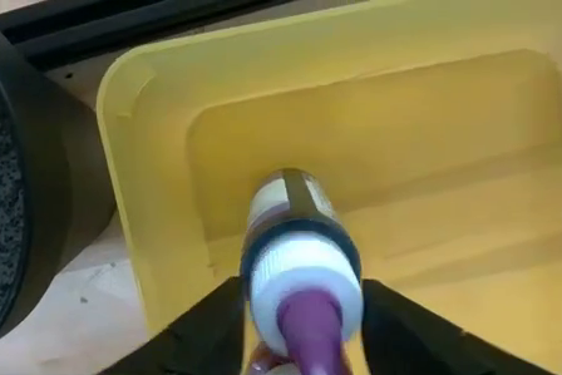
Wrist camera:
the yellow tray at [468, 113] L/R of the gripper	right
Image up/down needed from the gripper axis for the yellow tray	up
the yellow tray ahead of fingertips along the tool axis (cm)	8.8
